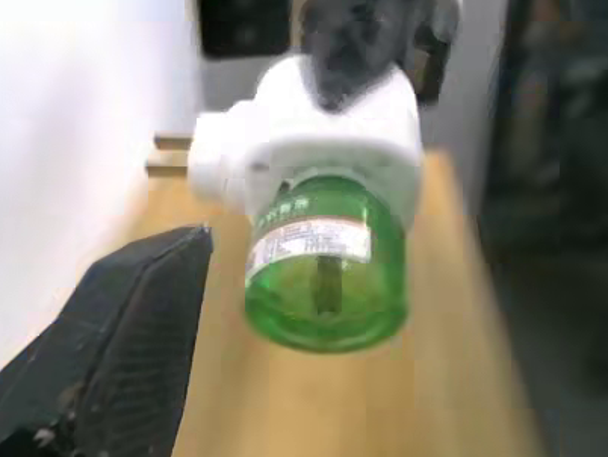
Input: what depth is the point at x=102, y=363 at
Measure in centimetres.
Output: Approx. 6.6 centimetres
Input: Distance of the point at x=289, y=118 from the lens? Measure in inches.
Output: Approx. 6.6 inches
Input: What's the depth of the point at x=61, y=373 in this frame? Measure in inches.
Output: Approx. 2.5 inches
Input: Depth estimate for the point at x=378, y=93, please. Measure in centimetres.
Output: Approx. 17.6 centimetres
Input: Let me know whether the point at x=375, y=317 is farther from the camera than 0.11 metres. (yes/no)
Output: Yes
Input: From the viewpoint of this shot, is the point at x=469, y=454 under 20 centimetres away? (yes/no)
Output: No
